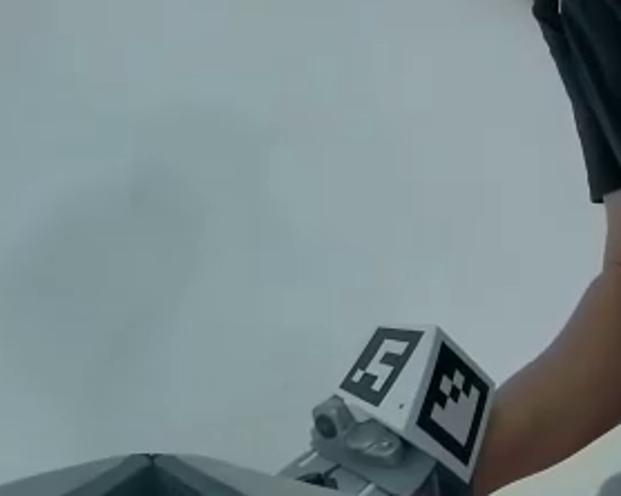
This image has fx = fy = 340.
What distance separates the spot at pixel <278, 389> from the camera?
54.0 cm, roughly.
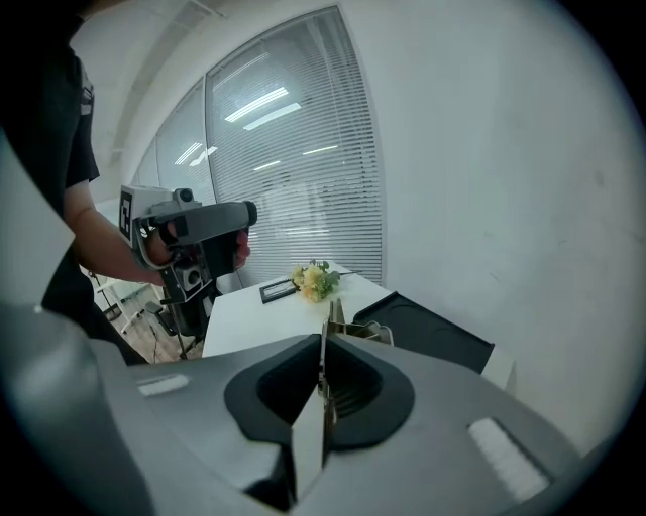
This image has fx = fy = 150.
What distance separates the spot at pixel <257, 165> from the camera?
80.9 cm, roughly.
